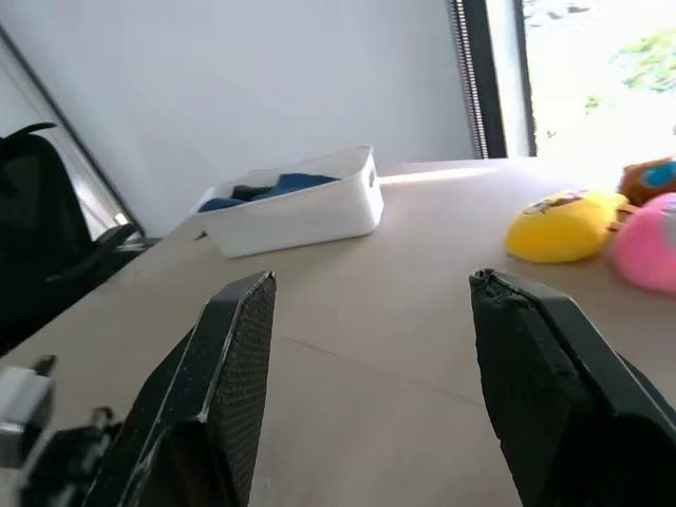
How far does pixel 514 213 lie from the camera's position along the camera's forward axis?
0.446m

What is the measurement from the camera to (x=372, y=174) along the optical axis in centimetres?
51.8

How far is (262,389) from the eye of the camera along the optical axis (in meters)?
0.082

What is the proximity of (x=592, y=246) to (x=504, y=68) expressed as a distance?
46.7 centimetres

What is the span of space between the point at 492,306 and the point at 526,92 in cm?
78.6

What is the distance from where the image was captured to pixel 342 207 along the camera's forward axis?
50.0cm

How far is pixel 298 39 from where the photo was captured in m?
0.816

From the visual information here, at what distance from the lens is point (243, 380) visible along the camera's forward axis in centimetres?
7.1

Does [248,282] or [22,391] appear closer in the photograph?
[248,282]

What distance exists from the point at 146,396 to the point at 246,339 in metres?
0.019

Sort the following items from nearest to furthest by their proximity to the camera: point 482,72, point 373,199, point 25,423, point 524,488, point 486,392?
point 524,488, point 486,392, point 25,423, point 373,199, point 482,72

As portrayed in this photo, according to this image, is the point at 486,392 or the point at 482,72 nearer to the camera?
the point at 486,392

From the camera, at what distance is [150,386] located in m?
0.062

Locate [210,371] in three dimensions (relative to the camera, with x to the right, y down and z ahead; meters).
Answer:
(-0.018, 0.017, 0.062)

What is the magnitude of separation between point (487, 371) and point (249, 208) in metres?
0.474

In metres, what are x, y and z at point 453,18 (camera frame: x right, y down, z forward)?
(0.191, -0.376, 0.658)

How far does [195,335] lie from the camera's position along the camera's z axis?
0.226 ft

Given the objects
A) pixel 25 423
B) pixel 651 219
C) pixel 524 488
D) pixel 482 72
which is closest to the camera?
pixel 524 488

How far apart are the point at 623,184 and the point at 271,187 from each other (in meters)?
0.408

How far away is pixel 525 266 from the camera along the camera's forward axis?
379 millimetres

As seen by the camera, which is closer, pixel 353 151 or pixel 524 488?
pixel 524 488

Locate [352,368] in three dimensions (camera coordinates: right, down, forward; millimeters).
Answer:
(16, 98, 357)

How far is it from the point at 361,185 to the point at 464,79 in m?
0.364
